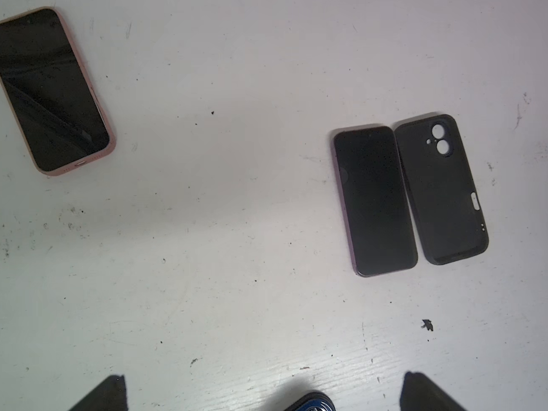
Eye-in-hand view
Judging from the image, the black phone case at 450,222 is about 15.3 cm long.
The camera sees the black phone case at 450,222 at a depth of 31.4 cm.
